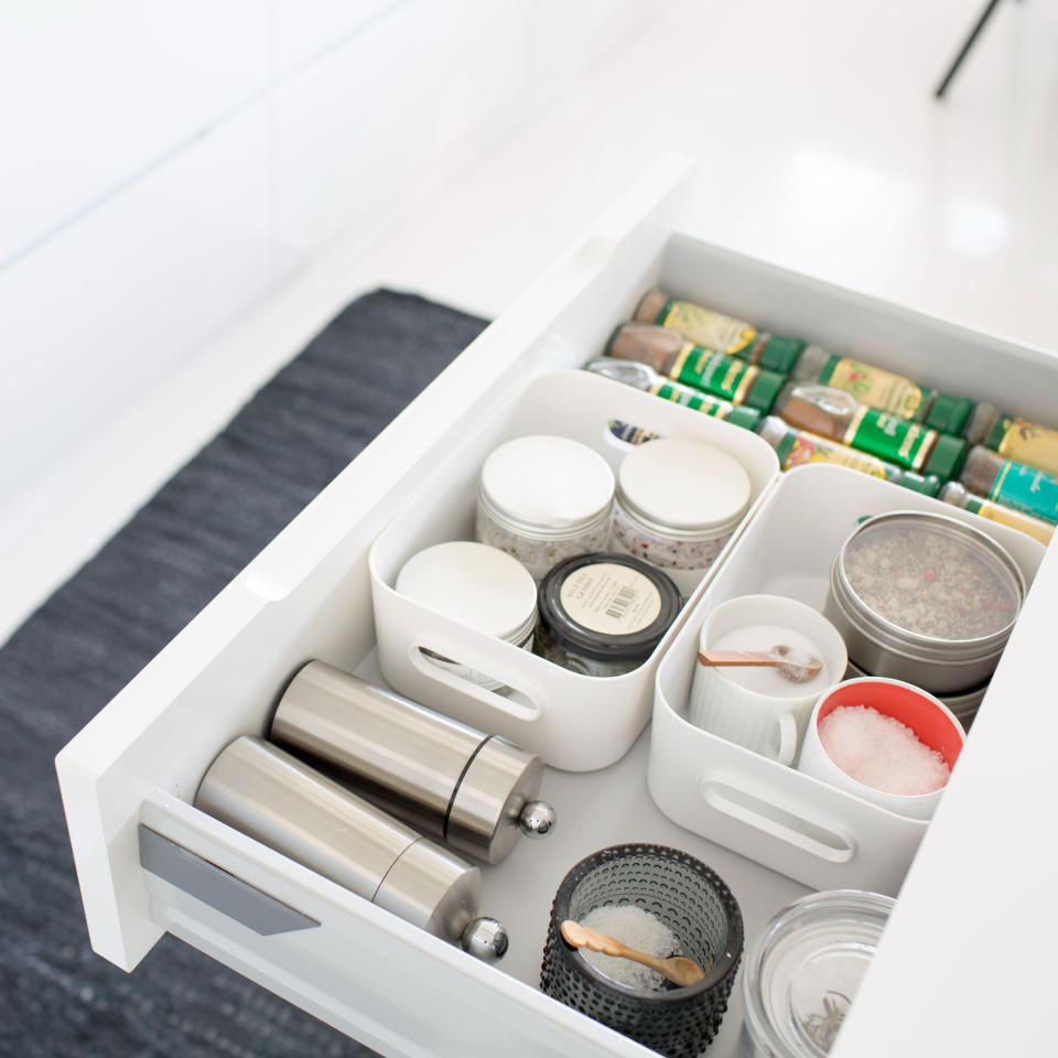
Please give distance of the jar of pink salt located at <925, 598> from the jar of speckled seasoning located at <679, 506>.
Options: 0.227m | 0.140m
0.140m
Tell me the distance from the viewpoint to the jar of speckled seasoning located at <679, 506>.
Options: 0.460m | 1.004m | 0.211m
1.004m
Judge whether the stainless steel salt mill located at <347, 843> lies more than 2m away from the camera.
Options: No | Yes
No
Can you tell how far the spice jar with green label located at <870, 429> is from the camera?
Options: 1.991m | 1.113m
1.113m
